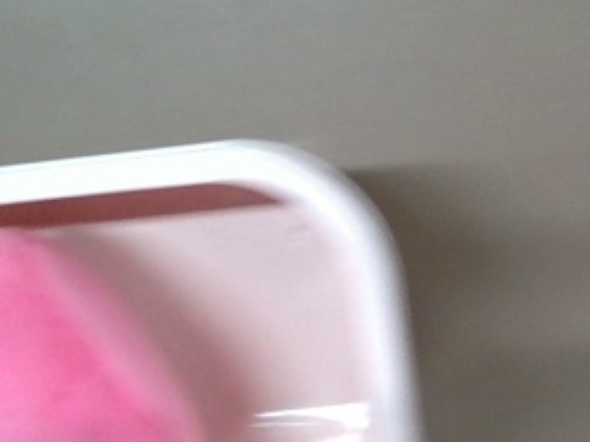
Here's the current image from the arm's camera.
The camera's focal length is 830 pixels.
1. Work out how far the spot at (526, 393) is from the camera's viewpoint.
~17.7 inches
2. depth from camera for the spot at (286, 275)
~18.2 inches
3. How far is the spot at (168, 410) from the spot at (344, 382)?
~4.3 inches
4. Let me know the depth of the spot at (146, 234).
~18.7 inches
